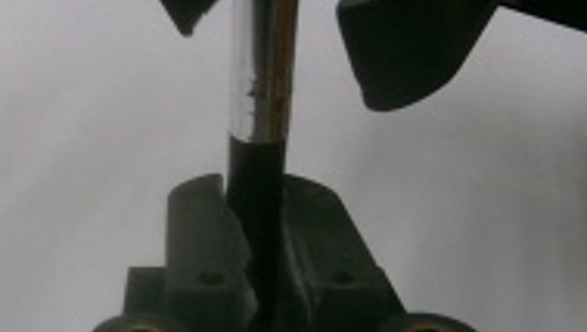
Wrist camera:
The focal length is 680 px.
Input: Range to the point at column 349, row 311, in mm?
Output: 78 millimeters.
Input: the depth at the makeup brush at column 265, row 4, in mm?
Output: 80 millimeters.
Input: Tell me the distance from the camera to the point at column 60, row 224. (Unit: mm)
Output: 237 millimeters.
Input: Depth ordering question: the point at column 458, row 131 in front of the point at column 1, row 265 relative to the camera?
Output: No.
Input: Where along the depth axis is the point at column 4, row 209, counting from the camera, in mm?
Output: 236 millimeters.
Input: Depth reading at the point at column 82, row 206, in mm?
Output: 248 millimeters.
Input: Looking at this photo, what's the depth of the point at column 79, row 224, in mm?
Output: 240 millimeters.
